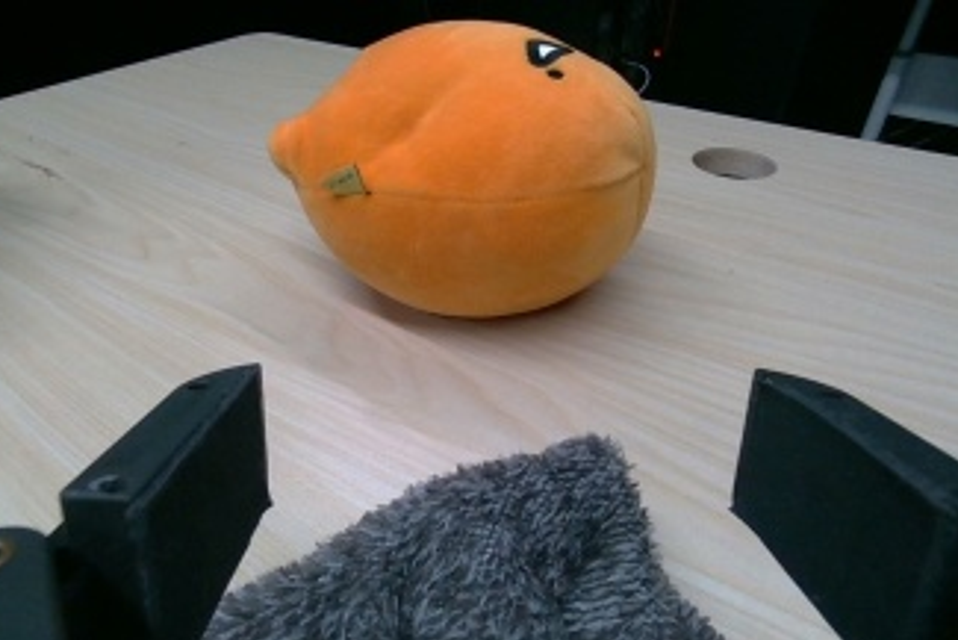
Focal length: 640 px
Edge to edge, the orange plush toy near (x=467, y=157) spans 12cm.
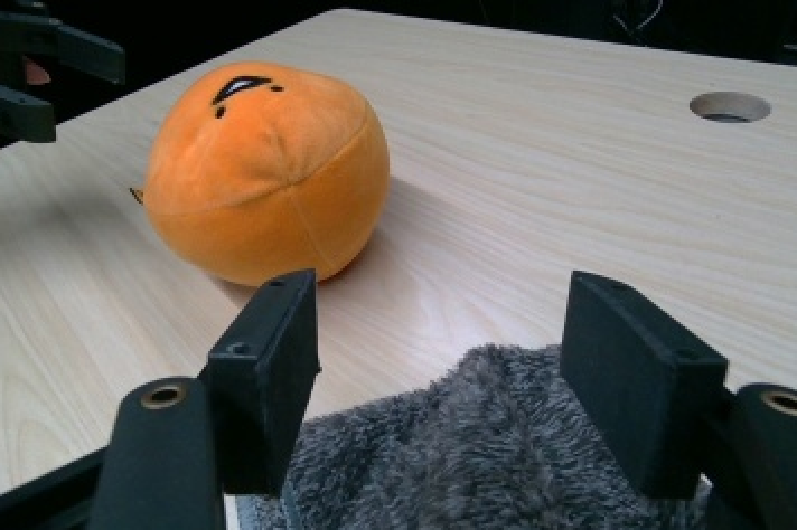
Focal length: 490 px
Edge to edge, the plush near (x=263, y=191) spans 11cm.
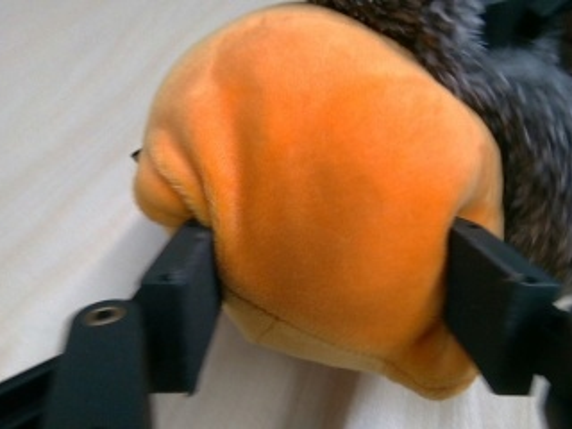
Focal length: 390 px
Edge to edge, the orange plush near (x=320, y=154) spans 7cm.
